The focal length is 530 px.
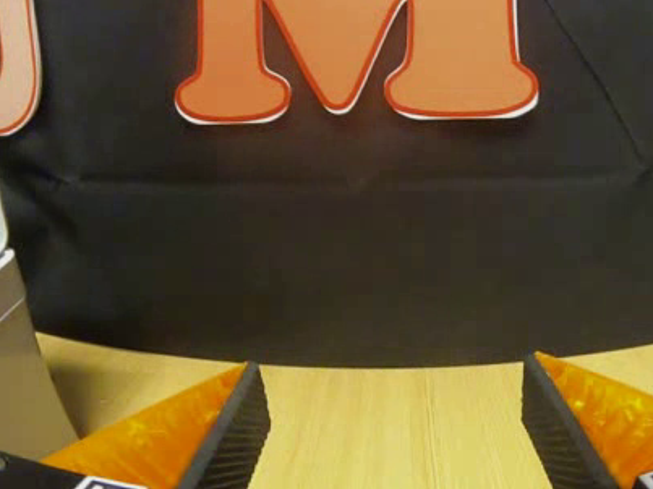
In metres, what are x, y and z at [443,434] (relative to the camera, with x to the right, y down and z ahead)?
(0.138, 0.281, 0.613)

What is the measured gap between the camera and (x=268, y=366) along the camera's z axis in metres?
0.749

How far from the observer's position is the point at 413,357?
723 millimetres

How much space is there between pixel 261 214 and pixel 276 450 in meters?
0.333

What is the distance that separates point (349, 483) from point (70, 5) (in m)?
0.695

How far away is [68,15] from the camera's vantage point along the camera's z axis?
0.503m

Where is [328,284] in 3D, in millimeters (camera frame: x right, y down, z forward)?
(2, 59, 669)

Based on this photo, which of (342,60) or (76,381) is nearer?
(342,60)

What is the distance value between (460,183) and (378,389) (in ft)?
1.132

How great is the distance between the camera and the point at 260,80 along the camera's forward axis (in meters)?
0.548

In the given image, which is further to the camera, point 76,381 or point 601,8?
point 76,381

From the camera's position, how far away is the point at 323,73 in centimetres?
53.9

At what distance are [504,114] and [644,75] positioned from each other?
192 millimetres

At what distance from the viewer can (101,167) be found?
0.598 m

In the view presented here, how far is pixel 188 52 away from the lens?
1.752 feet

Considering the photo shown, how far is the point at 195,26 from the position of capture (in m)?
0.521

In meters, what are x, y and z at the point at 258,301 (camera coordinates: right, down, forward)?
(-0.090, 0.089, 0.688)

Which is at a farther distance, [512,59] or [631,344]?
[631,344]

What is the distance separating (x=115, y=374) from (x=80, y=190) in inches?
12.70

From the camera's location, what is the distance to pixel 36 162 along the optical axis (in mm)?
605

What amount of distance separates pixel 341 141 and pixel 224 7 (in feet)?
0.715
